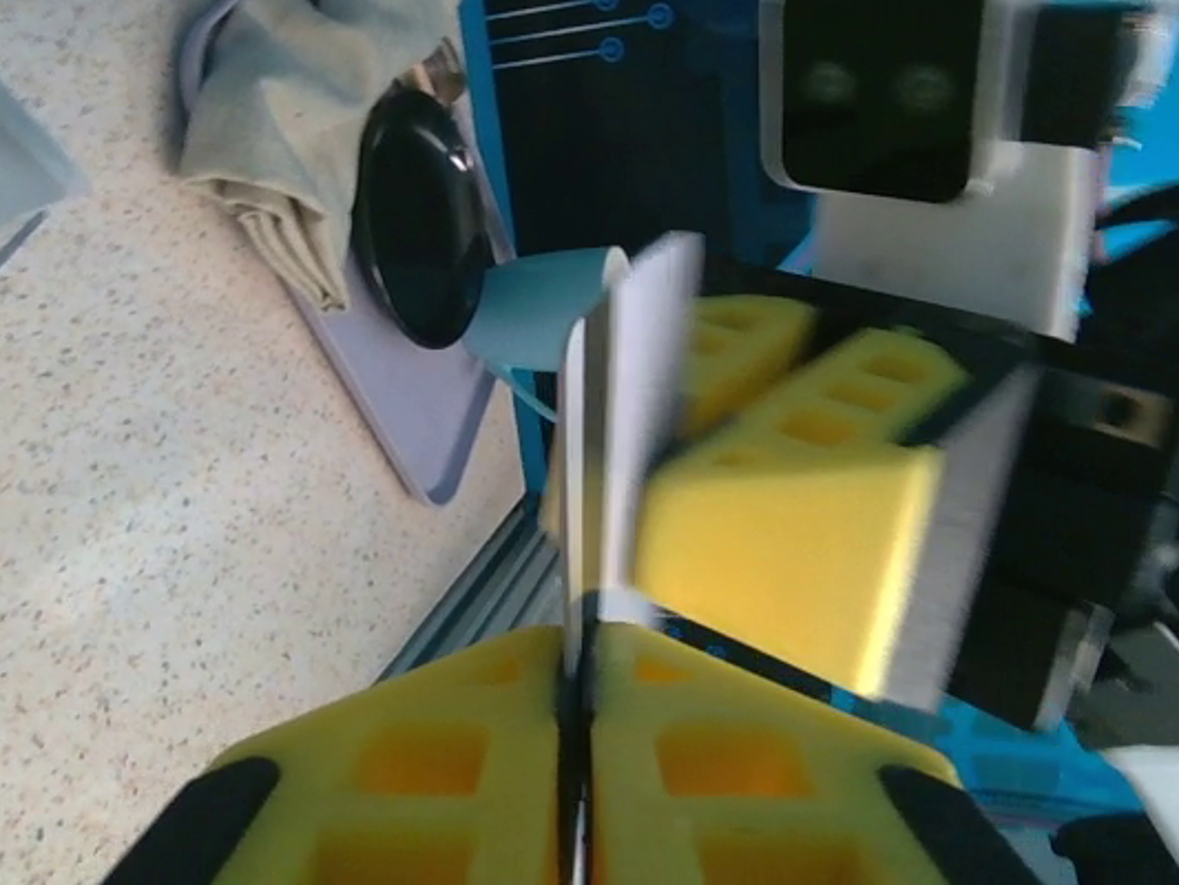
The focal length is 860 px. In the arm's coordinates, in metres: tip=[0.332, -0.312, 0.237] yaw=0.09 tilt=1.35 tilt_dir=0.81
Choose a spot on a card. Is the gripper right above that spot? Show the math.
Card: pixel (613, 423)
Where the gripper would land: left of the picture
Error right in the picture ≈ -0.006 m, after correcting for the viewing angle (in raw pixels, the point is right of the landing spot)
Error up in the picture ≈ 0.026 m
Picture right, in the arm's axes = (cos(yaw), sin(yaw)) = (cos(0.09), sin(0.09)) = (0.996, 0.090)
Picture up, in the arm's axes = (-sin(yaw), cos(yaw)) = (-0.090, 0.996)
Move = error right × picture right + error up × picture up = -0.006 × (0.996, 0.090) + 0.026 × (-0.090, 0.996) = (-0.008, 0.025) m
New position = tip + move = (0.332, -0.312) + (-0.008, 0.025) = (0.324, -0.287) m
Length of the move = √((-0.008)² + 0.025²) = 0.026 m
Lined up (within 0.02 m)? 0.026 ≥ 0.02, so no
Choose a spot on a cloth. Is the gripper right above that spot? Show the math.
Cloth: pixel (310, 69)
Where the gripper would land: left of the picture
Error right in the picture ≈ 0.186 m
Error up in the picture ≈ 0.210 m
Picture right, in the arm's axes = (cos(yaw), sin(yaw)) = (cos(0.09), sin(0.09)) = (0.996, 0.090)
Picture up, in the arm's axes = (-sin(yaw), cos(yaw)) = (-0.090, 0.996)
Move = error right × picture right + error up × picture up = 0.186 × (0.996, 0.090) + 0.210 × (-0.090, 0.996) = (0.166, 0.226) m
New position = tip + move = (0.332, -0.312) + (0.166, 0.226) = (0.498, -0.086) m
Length of the move = √(0.166² + 0.226²) = 0.280 m
Lined up (within 0.02 m)? 0.280 ≥ 0.02, so no
